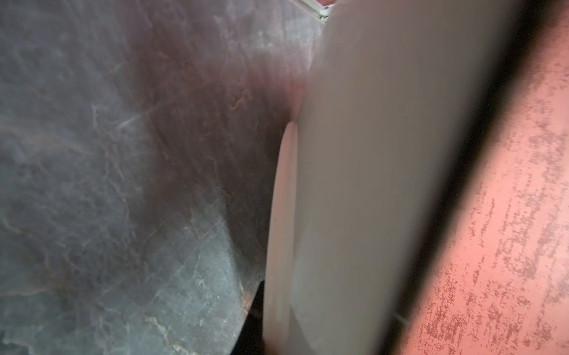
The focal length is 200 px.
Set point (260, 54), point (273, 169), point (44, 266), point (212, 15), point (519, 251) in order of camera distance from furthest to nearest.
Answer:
point (519, 251) → point (273, 169) → point (260, 54) → point (212, 15) → point (44, 266)

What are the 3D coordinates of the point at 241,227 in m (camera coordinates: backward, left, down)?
(-0.155, 0.031, 0.037)

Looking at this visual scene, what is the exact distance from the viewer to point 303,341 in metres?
0.06

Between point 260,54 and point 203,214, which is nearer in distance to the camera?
point 203,214

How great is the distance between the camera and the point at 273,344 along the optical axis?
0.06 meters

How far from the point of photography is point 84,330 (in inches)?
3.33

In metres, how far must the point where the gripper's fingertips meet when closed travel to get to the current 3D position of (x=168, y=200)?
0.07

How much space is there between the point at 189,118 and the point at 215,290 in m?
0.11

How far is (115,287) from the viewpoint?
0.302 feet

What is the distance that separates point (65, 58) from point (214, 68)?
0.211 ft

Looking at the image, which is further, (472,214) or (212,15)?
(472,214)

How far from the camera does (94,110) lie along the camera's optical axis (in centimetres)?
8.0

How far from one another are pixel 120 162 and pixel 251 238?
0.10 meters

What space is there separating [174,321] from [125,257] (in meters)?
0.05

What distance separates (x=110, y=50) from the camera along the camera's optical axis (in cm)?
8.2

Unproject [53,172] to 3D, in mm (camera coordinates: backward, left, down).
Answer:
(-73, 83, -1)

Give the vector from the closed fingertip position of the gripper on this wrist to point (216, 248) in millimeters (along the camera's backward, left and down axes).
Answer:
(-43, 44, -5)

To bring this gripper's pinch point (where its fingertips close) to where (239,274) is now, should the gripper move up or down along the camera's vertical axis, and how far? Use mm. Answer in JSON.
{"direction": "down", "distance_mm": 22}

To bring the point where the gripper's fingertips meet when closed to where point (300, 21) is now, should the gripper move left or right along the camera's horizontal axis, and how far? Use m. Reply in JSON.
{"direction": "right", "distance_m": 0.019}

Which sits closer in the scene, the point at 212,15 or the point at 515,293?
the point at 212,15

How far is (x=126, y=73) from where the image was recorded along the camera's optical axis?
0.286 ft

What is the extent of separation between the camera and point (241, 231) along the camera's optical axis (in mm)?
155

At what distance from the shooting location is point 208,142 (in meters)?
0.12

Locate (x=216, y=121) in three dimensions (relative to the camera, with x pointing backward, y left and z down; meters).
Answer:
(-0.125, 0.041, -0.032)

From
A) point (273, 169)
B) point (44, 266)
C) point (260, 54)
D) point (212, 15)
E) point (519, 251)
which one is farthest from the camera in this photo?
point (519, 251)

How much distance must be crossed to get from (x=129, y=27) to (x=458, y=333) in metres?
0.62
